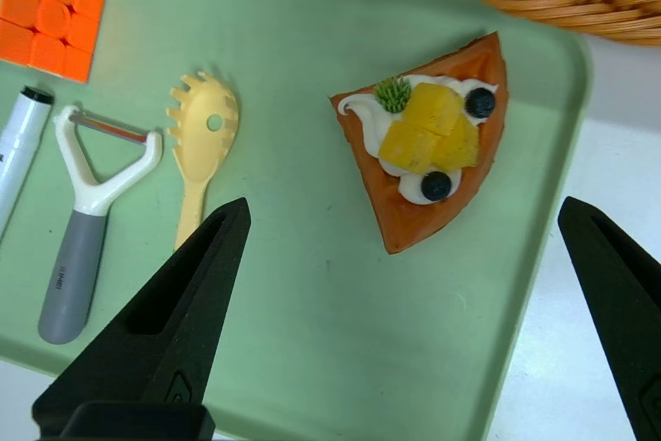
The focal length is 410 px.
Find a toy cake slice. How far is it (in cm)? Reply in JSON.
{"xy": [424, 133], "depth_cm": 16.8}
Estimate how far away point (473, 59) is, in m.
0.179
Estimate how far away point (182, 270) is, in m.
0.095
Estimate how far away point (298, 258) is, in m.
0.236
